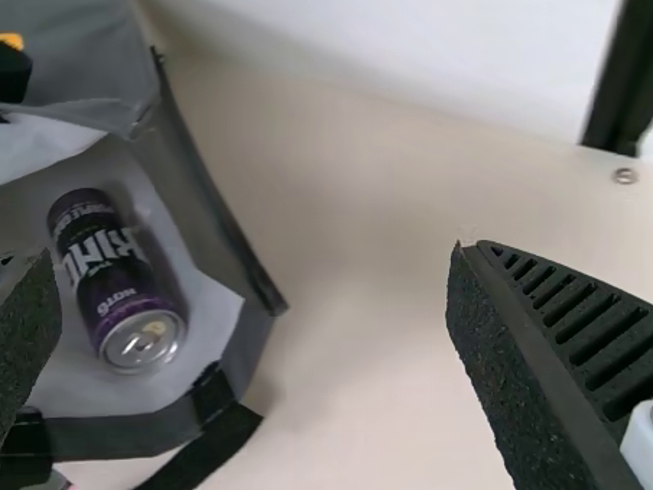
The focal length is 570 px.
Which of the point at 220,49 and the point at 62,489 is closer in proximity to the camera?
the point at 62,489

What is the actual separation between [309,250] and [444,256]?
97 mm

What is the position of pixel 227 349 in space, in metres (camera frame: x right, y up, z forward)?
(-0.058, -0.060, 0.331)

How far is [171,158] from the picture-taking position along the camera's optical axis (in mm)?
246

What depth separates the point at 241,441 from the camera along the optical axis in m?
0.361

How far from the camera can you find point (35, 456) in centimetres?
27.8

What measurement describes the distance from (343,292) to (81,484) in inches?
8.44

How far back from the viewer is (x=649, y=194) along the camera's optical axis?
0.403m

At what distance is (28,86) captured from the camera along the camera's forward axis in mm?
276

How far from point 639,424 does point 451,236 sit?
35.3 cm

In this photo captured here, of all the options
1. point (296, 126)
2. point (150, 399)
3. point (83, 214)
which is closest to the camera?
point (150, 399)

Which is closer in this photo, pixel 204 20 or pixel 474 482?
pixel 474 482

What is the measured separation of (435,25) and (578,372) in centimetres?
36.8

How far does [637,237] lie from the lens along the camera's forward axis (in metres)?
0.389

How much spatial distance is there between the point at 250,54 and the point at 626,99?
31.4 cm

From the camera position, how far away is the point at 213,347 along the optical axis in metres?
0.349

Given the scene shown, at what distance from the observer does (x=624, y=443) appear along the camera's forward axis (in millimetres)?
66

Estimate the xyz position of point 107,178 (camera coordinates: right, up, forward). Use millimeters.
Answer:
(-181, 55, 458)

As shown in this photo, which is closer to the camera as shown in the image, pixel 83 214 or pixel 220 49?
pixel 83 214

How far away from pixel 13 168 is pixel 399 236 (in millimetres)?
258

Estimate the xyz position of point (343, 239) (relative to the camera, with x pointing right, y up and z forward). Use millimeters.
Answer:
(12, 5, 425)

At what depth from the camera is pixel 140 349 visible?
35.1 centimetres

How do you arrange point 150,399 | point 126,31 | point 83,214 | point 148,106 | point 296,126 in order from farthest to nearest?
point 296,126 → point 83,214 → point 150,399 → point 126,31 → point 148,106
